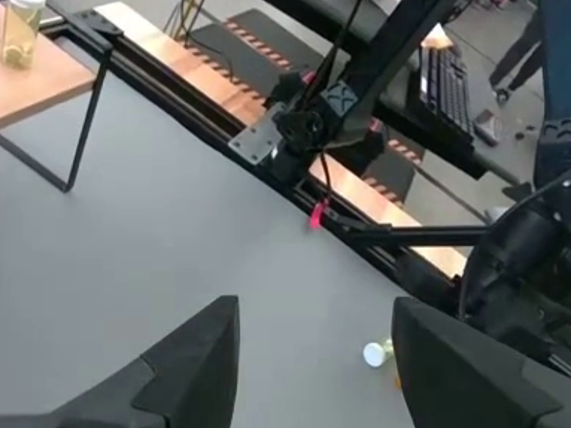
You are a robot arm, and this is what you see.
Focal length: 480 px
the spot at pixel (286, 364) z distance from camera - 500 millimeters.
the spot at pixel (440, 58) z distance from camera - 1146 millimeters.
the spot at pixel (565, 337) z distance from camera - 770 millimeters.
